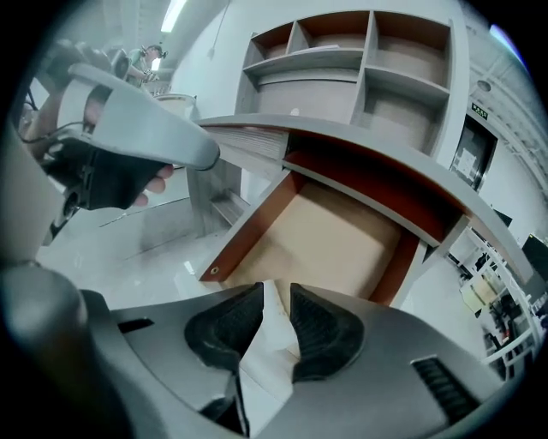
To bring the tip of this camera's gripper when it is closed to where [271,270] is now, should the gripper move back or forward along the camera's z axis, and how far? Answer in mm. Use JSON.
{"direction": "forward", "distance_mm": 71}

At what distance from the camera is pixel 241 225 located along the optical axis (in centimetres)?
15.4

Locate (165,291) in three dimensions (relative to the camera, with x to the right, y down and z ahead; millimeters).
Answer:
(-586, 372, 502)

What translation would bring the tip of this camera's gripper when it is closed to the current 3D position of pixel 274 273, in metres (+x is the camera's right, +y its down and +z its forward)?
(0.003, 0.022, 0.069)

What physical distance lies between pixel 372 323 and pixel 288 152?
18.5 centimetres

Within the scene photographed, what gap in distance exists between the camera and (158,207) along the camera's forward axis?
58.0 centimetres

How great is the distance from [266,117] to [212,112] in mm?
1319

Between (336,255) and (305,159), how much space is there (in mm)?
133

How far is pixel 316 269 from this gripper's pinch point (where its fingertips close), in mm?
82

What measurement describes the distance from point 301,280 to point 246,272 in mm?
84

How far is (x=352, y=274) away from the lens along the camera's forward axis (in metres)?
0.146

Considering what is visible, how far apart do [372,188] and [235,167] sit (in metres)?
0.813

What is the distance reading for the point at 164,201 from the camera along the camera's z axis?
625mm

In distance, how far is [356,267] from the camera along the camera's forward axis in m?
0.148

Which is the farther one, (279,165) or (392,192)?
(279,165)

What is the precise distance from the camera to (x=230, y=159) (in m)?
0.254

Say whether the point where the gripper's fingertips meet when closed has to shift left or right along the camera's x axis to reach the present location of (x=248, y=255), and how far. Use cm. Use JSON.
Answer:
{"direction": "left", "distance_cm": 3.7}

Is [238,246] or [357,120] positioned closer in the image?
[238,246]

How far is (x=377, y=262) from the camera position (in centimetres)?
14.1

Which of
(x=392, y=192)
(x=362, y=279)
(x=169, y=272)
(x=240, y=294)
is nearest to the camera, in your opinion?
(x=240, y=294)

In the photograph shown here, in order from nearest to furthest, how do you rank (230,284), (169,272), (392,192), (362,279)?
(392,192) → (362,279) → (230,284) → (169,272)

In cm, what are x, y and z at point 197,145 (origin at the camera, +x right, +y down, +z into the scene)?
(-4.8, -4.5, 6.4)

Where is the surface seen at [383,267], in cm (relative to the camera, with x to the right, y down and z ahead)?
(13.9, 6.3, 13.6)

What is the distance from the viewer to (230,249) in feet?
0.523

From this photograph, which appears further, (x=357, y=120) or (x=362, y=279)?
(x=357, y=120)

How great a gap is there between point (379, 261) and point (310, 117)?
183 mm

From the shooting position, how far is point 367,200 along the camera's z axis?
0.112m
